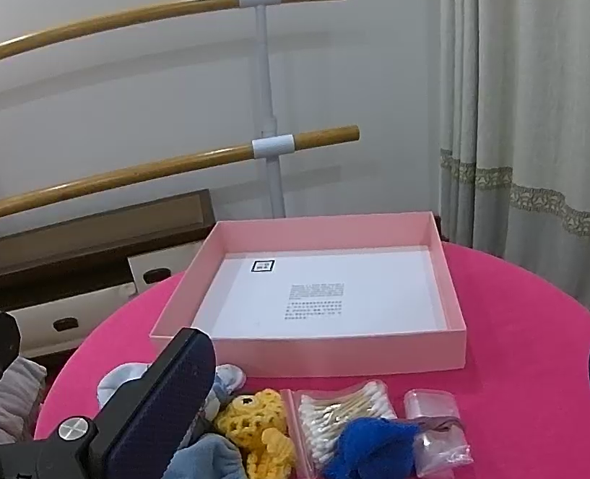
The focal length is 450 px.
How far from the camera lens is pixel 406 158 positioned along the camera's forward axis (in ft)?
5.442

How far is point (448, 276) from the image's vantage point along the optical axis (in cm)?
38.3

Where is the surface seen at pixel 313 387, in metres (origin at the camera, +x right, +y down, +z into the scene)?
(0.011, 0.117, 0.340)

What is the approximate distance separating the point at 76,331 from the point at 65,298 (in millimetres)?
119

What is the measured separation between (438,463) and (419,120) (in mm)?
1540

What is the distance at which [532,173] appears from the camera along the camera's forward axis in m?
1.120

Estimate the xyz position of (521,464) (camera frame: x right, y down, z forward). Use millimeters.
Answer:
(137, 152, 237)

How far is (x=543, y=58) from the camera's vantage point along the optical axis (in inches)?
37.99

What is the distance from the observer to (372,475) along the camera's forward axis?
0.760 feet

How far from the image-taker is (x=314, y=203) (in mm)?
1656

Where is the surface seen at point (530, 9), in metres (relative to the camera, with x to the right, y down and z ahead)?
(0.584, -0.602, 0.924)

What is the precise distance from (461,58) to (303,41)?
52.0 cm

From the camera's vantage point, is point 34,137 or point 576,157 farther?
point 34,137

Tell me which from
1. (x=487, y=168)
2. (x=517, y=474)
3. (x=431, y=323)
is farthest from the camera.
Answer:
(x=487, y=168)

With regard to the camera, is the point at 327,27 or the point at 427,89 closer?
the point at 327,27

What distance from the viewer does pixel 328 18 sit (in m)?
1.360

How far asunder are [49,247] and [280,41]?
3.238 feet

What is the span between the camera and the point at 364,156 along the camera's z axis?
161.9cm

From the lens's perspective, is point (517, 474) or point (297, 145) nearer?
point (517, 474)

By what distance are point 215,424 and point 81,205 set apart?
4.350 ft

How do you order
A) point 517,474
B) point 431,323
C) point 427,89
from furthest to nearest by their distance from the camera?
1. point 427,89
2. point 431,323
3. point 517,474

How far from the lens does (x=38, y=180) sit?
1356 millimetres

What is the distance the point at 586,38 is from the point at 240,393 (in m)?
1.007
